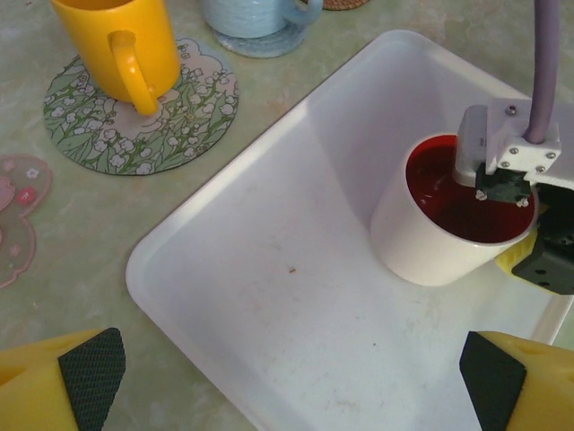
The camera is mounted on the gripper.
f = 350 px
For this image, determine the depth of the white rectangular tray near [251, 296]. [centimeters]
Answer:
Close to 26.0 cm.
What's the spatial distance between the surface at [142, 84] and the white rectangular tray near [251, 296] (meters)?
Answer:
Looks like 0.178 m.
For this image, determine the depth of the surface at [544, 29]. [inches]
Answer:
Around 5.0 in.
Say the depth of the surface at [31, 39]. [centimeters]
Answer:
The camera is 36.5 cm from the surface at [31, 39].
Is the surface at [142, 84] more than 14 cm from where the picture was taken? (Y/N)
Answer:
Y
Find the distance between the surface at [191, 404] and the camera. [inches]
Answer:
Close to 9.0 in.
